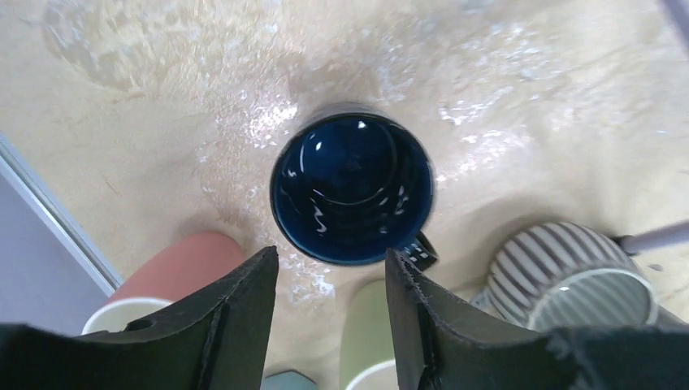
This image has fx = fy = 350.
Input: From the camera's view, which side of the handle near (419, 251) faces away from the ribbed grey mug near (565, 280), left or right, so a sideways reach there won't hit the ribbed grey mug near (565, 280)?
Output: Left.
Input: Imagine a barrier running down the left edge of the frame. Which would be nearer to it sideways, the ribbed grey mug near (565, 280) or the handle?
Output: The handle.
